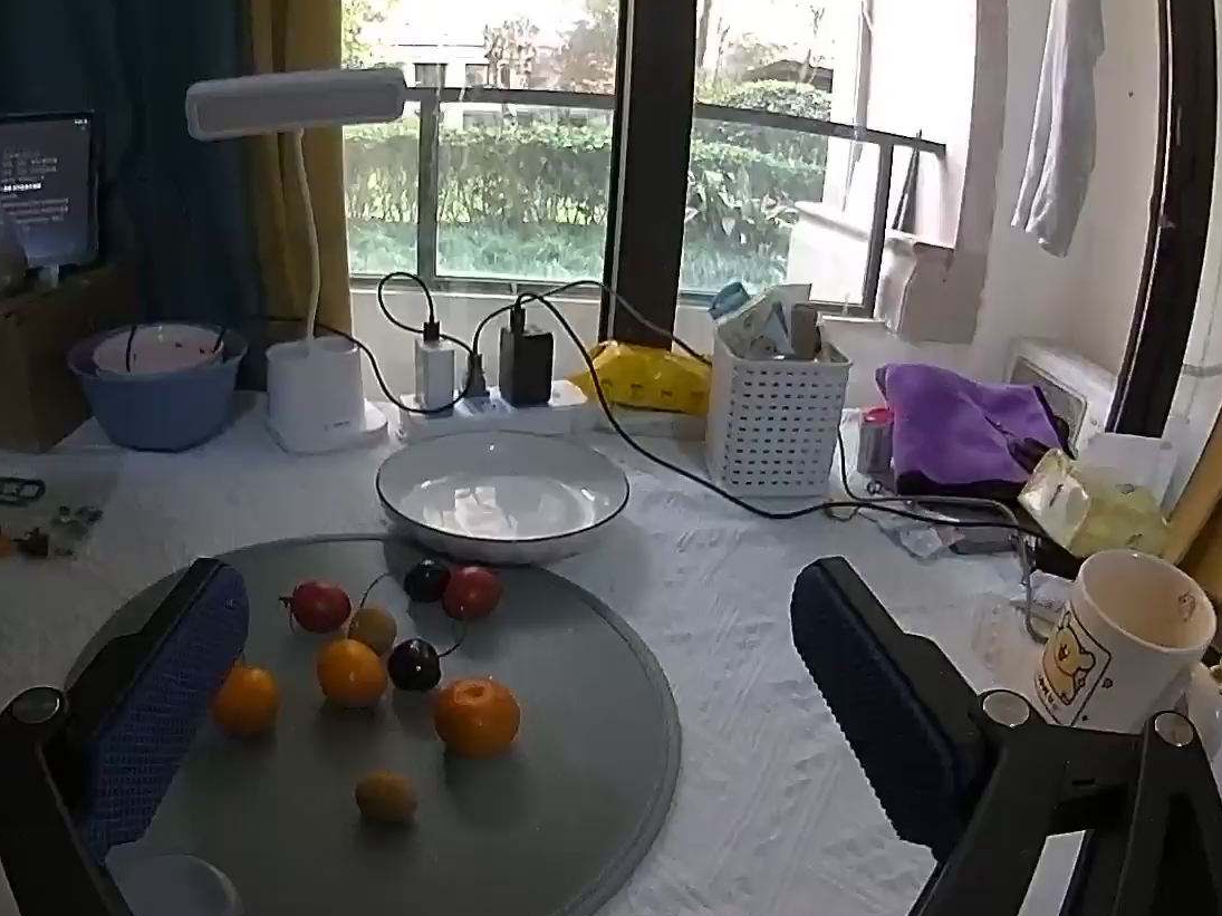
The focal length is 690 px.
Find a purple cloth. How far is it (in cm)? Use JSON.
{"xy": [971, 437], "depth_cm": 50.3}
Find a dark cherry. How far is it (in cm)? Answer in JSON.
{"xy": [413, 665], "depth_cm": 31.0}
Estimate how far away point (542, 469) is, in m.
0.54
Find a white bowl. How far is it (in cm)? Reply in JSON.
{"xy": [506, 499], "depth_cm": 50.4}
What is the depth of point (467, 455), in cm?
54.5
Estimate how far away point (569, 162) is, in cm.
202.8
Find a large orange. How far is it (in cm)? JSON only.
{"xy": [474, 710], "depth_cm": 27.1}
